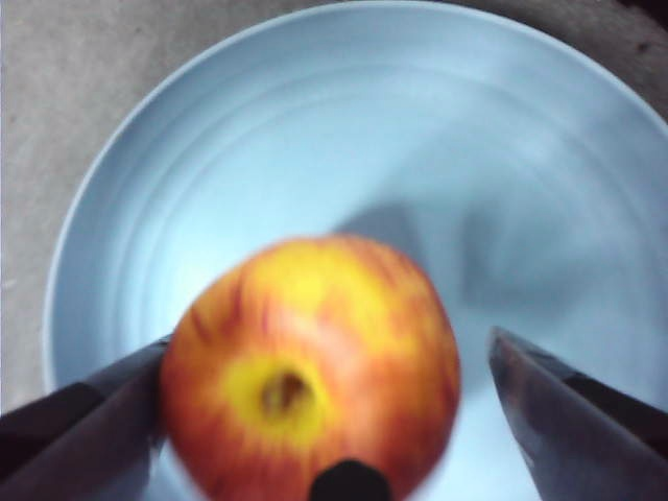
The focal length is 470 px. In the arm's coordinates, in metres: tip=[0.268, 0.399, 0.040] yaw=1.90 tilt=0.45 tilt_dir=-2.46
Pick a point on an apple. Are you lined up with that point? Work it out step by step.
Apple: at (310, 381)
Spot straight below the gripper: (341, 339)
Gap right in the image ≈ 0.002 m
Gap up in the image ≈ -0.002 m
Image right, in the arm's axes = (cos(yaw), sin(yaw)) = (cos(1.90), sin(1.90)) = (-0.323, 0.946)
Image up, in the arm's axes = (-sin(yaw), cos(yaw)) = (-0.946, -0.323)
Move = gap right × image right + gap up × image up = 0.002 × (-0.323, 0.946) + (-0.002) × (-0.946, -0.323) = (0.001, 0.003) m
New position = tip + move = (0.268, 0.399) + (0.001, 0.003) = (0.269, 0.402) m
Distance to move = √(0.001² + 0.003²) = 0.003 m
Lined up (within 0.02 m)? 0.003 < 0.02, so yes
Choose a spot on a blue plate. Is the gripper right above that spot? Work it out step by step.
Blue plate: at (314, 125)
Spot straight below the gripper: (341, 339)
Gap right in the image ≈ -0.012 m
Gap up in the image ≈ 0.067 m
Image right, in the arm's axes = (cos(yaw), sin(yaw)) = (cos(1.90), sin(1.90)) = (-0.323, 0.946)
Image up, in the arm's axes = (-sin(yaw), cos(yaw)) = (-0.946, -0.323)
Move = gap right × image right + gap up × image up = -0.012 × (-0.323, 0.946) + 0.067 × (-0.946, -0.323) = (-0.060, -0.033) m
New position = tip + move = (0.268, 0.399) + (-0.060, -0.033) = (0.208, 0.366) m
Distance to move = √((-0.060)² + (-0.033)²) = 0.068 m
Lined up (within 0.02 m)? 0.068 ≥ 0.02, so no
